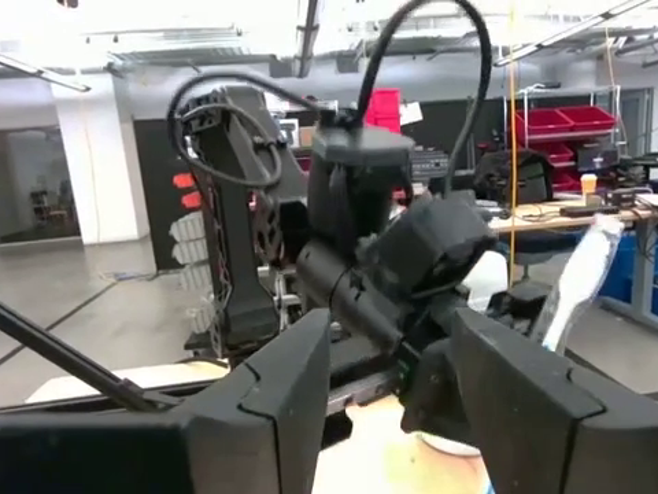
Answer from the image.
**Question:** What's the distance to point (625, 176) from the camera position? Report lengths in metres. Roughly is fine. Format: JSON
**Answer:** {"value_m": 2.8}

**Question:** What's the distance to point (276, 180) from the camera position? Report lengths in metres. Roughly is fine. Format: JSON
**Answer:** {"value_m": 0.4}

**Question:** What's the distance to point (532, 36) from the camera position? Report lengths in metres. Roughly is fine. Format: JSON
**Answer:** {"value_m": 4.8}

